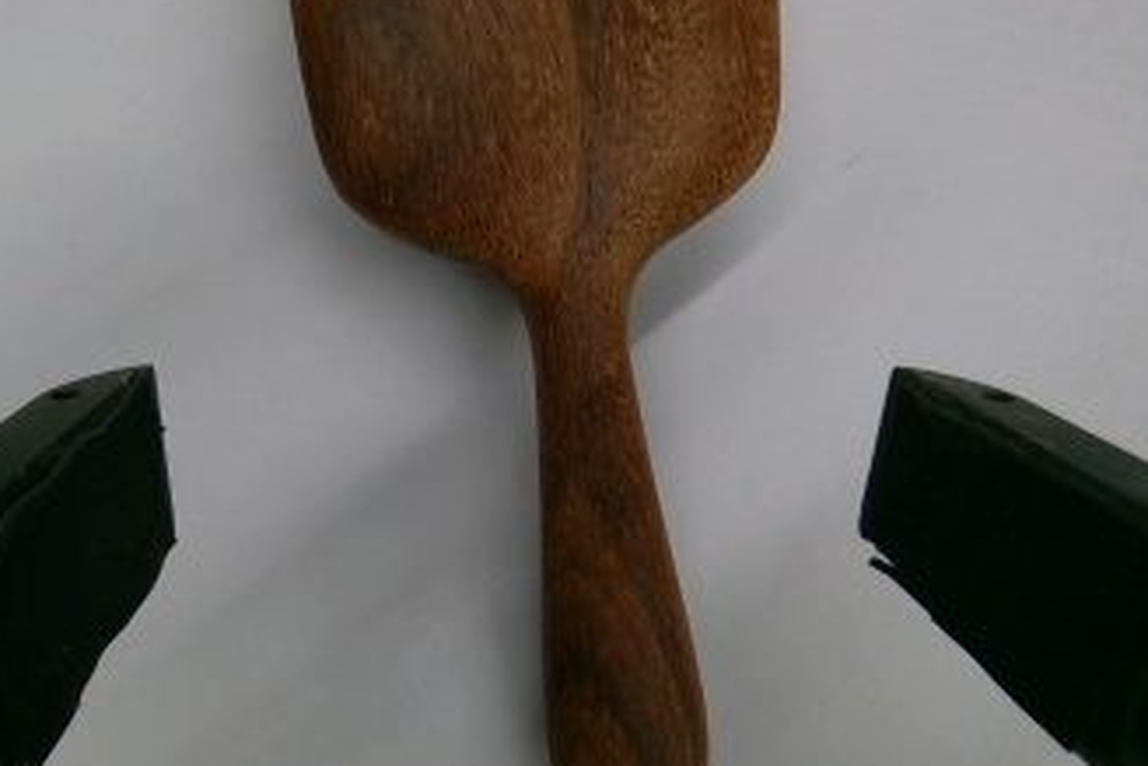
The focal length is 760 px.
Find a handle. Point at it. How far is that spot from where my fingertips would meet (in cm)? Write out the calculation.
Where the fingertips would meet: at (536, 412), depth ≈ 11.2 cm
Handle: at (624, 708), depth ≈ 13.6 cm
Ahead = object depth − fingertip depth = 13.6 − 11.2 = 2.4 cm
Right of the fingertips ≈ 1.8 cm
Down from the fingertips ≈ 5.3 cm
Straight-line distance = √(ahead² + right² + down²) = √(2.4² + 1.8² + 5.3²) = 6.1 cm
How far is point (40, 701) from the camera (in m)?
0.068
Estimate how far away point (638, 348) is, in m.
0.161
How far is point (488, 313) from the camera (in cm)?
16.0
